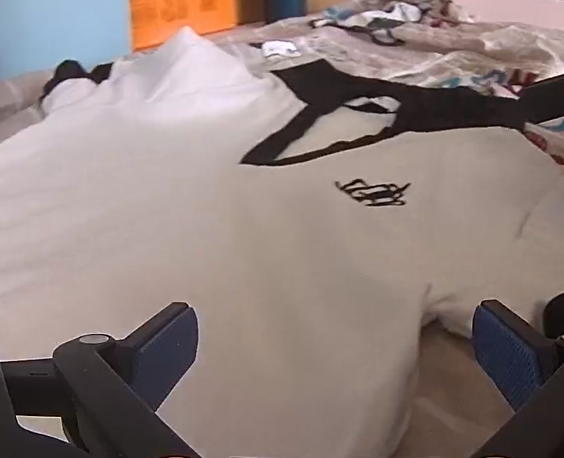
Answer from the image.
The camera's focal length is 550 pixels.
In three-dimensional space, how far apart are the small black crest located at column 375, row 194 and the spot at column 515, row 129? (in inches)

approximately 5.4 in

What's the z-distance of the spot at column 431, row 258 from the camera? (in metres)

approximately 0.234 m

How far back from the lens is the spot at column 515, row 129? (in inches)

approximately 13.8 in

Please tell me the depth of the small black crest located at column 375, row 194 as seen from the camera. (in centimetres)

approximately 28.6 cm

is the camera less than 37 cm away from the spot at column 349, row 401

yes

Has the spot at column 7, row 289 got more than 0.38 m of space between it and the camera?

no

